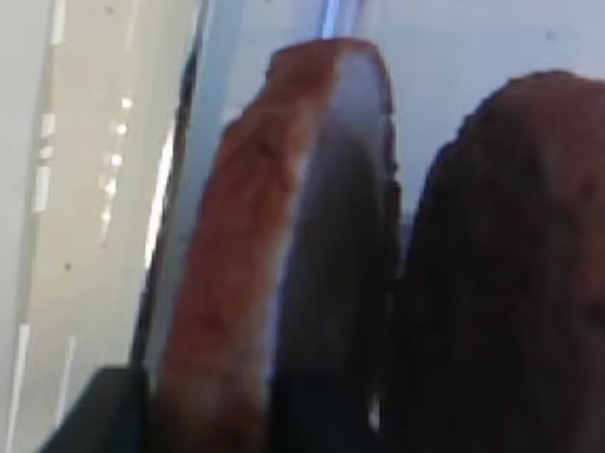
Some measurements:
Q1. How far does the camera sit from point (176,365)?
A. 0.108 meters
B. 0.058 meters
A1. A. 0.108 meters

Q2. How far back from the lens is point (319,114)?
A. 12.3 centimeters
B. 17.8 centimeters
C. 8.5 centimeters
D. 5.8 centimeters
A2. A. 12.3 centimeters

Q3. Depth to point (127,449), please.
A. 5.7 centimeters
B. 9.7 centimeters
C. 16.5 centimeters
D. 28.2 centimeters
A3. B. 9.7 centimeters

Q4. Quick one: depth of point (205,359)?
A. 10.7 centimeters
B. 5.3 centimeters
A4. A. 10.7 centimeters

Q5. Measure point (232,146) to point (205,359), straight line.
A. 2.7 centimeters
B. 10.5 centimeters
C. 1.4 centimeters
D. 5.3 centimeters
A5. A. 2.7 centimeters

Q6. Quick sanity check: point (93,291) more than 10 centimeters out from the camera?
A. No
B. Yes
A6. B. Yes

